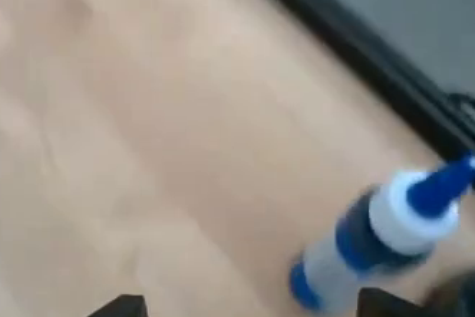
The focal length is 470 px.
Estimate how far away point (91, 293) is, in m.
0.23
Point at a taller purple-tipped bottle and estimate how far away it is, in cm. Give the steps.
Pixel: (391, 228)
Edges: (365, 195), (411, 266)
Size in pixels = sqrt((411 - 365)^2 + (266 - 195)^2) = 85 px
Physical size ≈ 3.2 cm
Distance from the camera = focal length * physical size / size in pixels = 470 * 3.2 / 85 = 17.7 cm
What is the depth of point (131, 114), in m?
0.27
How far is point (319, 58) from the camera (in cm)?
32.2
